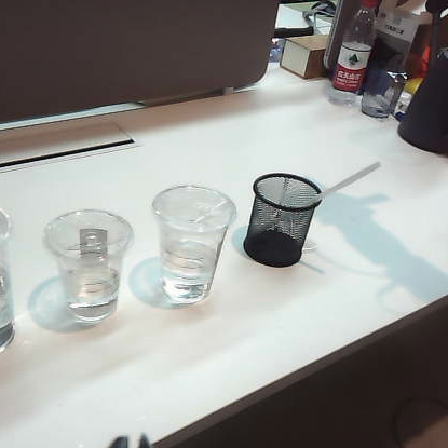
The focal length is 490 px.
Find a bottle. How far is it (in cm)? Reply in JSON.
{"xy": [358, 37], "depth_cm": 107.7}
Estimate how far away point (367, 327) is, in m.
0.60
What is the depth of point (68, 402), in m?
0.49
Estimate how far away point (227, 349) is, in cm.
55.9
